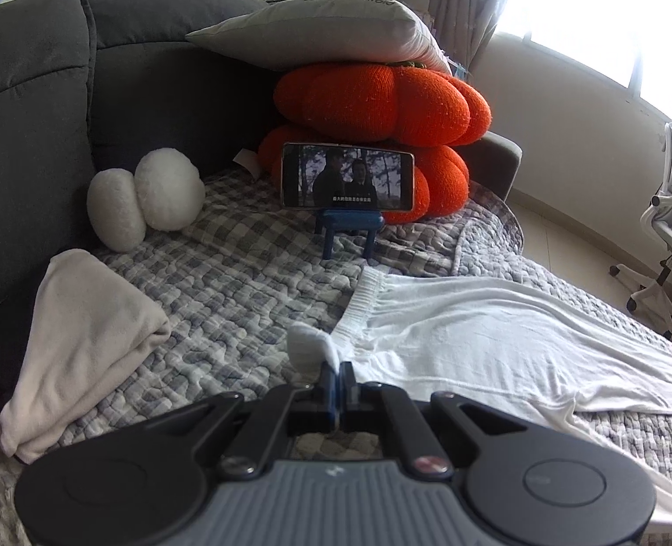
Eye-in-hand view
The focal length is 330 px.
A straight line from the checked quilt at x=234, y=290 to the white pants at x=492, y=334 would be 26.8 centimeters long.
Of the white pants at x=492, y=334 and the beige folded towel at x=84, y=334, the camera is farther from the white pants.
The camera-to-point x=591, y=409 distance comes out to 23.0 centimeters.
